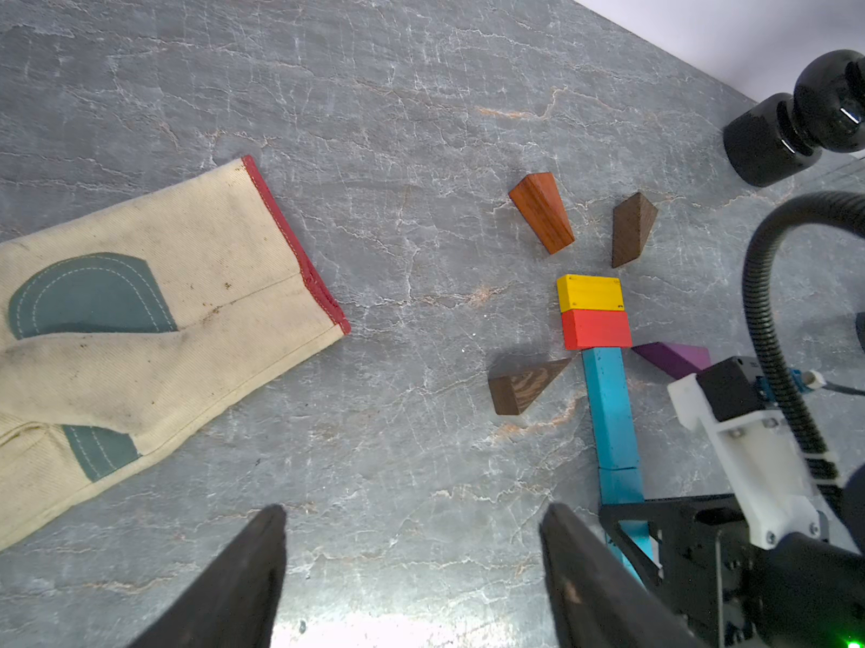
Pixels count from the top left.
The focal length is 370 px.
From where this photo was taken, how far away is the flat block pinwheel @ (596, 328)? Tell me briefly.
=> 12.0 inches from the camera.
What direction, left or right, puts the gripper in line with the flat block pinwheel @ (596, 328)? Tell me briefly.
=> Hmm, right.
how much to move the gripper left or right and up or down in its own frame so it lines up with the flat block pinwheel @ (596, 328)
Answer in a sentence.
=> Shift 6.2 inches to the right and 2.2 inches down.
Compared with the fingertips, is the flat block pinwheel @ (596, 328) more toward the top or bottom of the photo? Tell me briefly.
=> The flat block pinwheel @ (596, 328) is nearer the top of the photo than the fingertips.
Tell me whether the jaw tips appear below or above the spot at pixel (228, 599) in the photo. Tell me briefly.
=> In the photo, the jaw tips are above the spot at pixel (228, 599).
